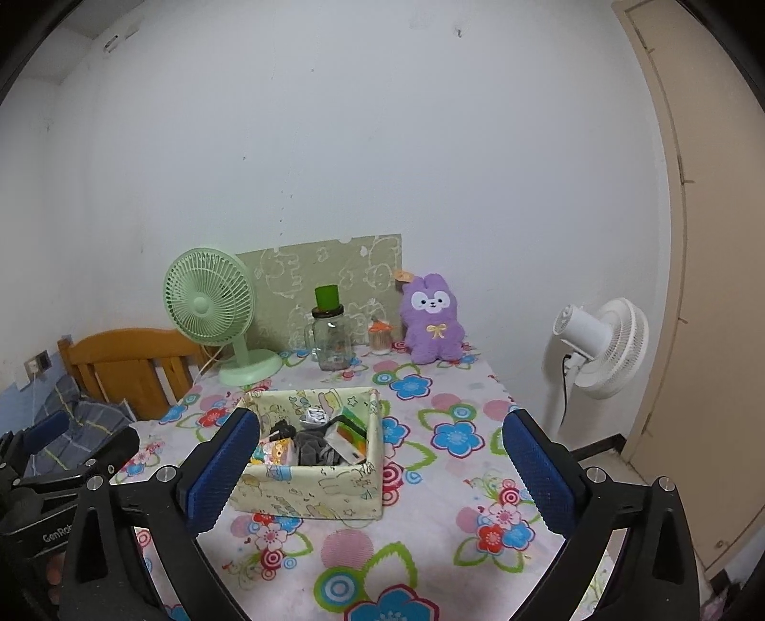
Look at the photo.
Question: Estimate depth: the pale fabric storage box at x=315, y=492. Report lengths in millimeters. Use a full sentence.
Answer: The range from the camera to the pale fabric storage box at x=315, y=492 is 268 mm.

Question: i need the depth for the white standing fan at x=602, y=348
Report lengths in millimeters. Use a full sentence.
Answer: The white standing fan at x=602, y=348 is at a depth of 612 mm.

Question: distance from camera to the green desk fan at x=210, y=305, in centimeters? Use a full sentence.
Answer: Looking through the camera, the green desk fan at x=210, y=305 is about 51.9 cm away.

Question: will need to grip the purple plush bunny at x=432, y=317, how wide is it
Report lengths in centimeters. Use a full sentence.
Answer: Edge to edge, the purple plush bunny at x=432, y=317 spans 13.5 cm.

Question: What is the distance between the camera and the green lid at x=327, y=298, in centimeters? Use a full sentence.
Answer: In this image, the depth of the green lid at x=327, y=298 is roughly 62.8 cm.

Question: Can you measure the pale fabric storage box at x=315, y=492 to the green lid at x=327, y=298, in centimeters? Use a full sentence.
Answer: A straight line from the pale fabric storage box at x=315, y=492 to the green lid at x=327, y=298 would be 43.3 cm long.

